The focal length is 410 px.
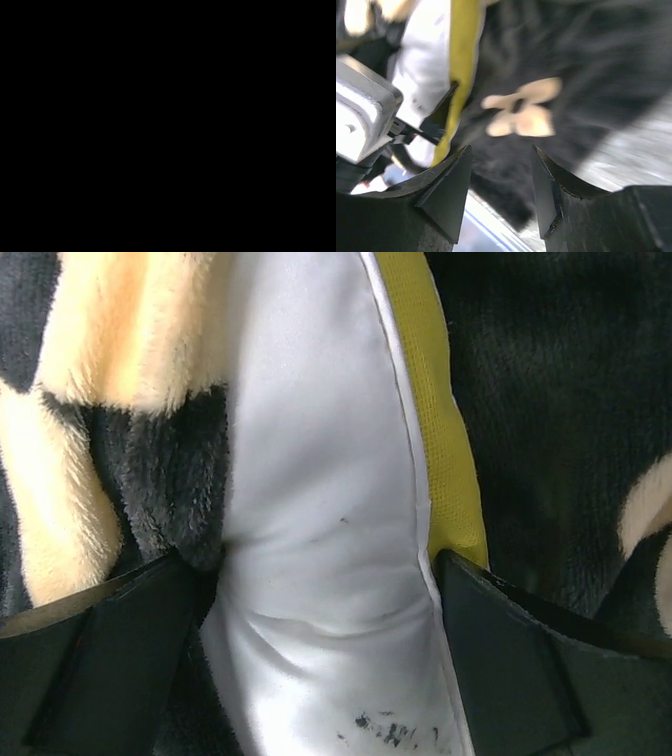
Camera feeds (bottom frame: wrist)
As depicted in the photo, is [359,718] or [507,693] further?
[359,718]

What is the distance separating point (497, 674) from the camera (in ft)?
0.304

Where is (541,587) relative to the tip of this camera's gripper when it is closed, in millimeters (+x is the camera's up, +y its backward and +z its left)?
(-12, 0, -82)

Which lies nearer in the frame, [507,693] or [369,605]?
[507,693]

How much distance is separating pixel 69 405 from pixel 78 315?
24 millimetres

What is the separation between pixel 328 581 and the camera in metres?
0.120

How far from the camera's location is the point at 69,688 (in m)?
0.076

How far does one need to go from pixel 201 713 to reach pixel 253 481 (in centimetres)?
7.8

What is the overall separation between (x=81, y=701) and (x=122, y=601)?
0.071ft

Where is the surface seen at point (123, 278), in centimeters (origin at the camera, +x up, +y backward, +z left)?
(6.0, -10.6, 5.5)

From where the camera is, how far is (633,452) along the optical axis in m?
0.126

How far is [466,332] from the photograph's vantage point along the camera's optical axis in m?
0.131

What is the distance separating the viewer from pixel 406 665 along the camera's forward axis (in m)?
0.126

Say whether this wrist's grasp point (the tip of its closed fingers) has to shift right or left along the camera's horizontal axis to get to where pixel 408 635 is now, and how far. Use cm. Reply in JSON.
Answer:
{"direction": "right", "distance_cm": 2.9}

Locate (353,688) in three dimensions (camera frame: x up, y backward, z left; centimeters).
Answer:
(-5.5, -12.4, -0.6)

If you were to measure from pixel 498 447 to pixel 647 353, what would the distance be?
4.8 cm

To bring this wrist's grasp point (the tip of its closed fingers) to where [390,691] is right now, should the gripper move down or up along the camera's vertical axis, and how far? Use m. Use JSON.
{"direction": "down", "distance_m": 0.039}

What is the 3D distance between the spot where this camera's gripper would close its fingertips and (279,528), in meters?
0.034

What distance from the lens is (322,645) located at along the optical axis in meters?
0.125

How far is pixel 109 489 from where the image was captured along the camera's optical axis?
121 mm

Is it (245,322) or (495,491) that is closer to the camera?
(245,322)

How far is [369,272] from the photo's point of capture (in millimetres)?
102

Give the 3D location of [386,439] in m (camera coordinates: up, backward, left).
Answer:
(0.018, -0.112, -0.014)

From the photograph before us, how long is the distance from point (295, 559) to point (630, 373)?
0.369ft
